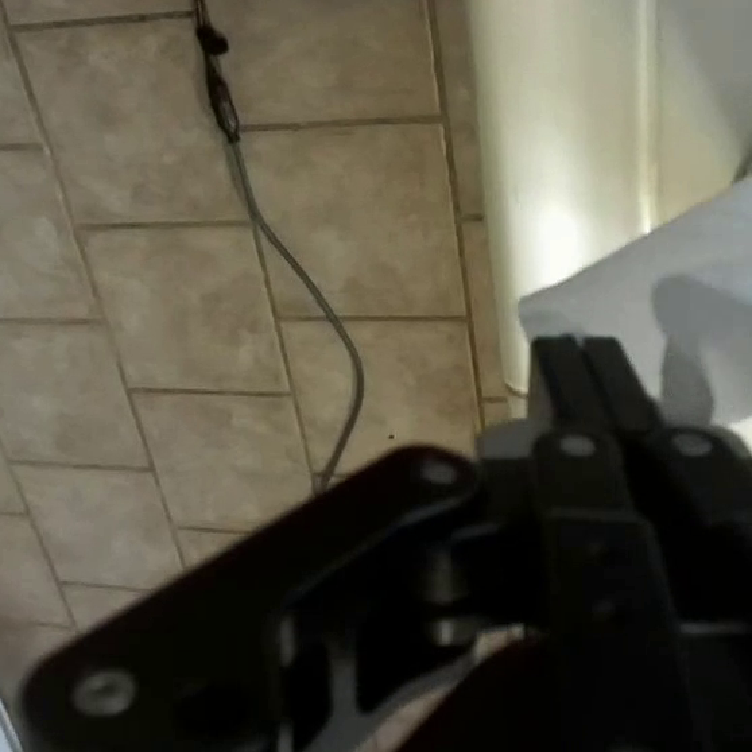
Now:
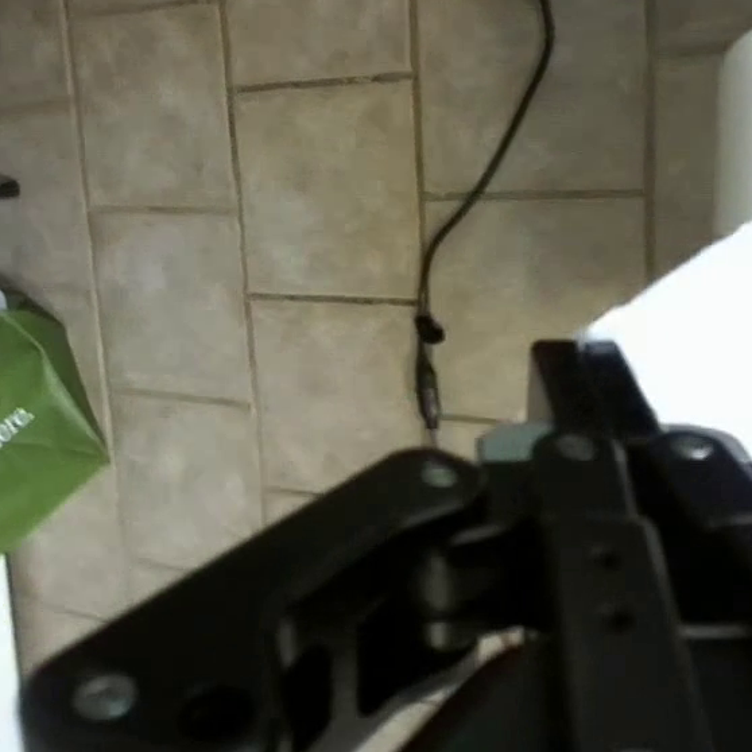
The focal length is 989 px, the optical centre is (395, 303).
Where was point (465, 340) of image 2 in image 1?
[251, 47]
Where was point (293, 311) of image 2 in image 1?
[64, 40]
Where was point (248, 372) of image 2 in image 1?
[31, 111]
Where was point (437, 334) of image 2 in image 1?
[221, 45]
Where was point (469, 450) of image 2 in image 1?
[273, 156]
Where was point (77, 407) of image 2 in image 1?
out of view
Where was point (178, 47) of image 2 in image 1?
out of view
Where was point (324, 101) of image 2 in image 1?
out of view
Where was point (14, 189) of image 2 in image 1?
out of view
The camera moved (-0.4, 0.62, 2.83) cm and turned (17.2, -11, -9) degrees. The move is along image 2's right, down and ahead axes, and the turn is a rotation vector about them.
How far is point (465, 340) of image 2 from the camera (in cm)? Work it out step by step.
In image 1: (251, 47)
Lens distortion: small
With the camera's turn undone = (251, 47) rotated by (-17.2, 11, 9) degrees = (461, 346)
Parallax in y = 346 − 340 = 6 px, too small to triangulate
Estimated depth ≈ 135.3 cm
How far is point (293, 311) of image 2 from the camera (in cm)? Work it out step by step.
In image 1: (64, 40)
Lens distortion: small
With the camera's turn undone = (64, 40) rotated by (-17.2, 11, 9) degrees = (292, 317)
Parallax in y = 317 − 311 = 6 px, too small to triangulate
Estimated depth ≈ 148.1 cm
